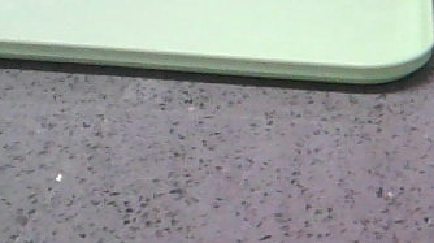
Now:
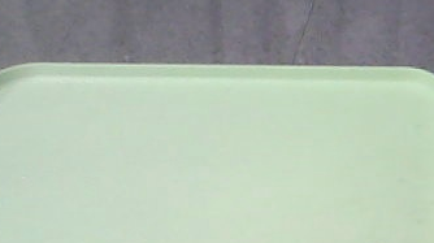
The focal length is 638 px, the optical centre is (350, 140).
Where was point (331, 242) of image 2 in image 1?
[294, 16]
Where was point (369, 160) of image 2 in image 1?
out of view
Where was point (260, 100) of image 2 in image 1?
out of view
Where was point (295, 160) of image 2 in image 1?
out of view
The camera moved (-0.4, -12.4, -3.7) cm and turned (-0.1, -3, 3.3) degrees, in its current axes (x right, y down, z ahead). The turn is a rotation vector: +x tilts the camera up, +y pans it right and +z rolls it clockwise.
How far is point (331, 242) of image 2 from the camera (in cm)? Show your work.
Match in image 1: (294, 16)
Lens distortion: small
With the camera's turn undone = (294, 16) rotated by (0.1, 3, -3.3) degrees = (320, 18)
Parallax in y = 18 − 242 = -224 px
Pixels from centre = 18 − 140 = -122 px
Depth = (focal length × move down − pixels from centre × move ahead) ÷ parallax = (638 × (-12.4) − (-122) × (-3.7)) ÷ (-224) = (-7911.2 − 451.4) ÷ (-224) = -8362.6 ÷ (-224) = 37.3 cm
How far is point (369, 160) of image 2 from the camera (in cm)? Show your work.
Match in image 1: out of view, so can't triangulate
Estimated depth ≈ 43.8 cm
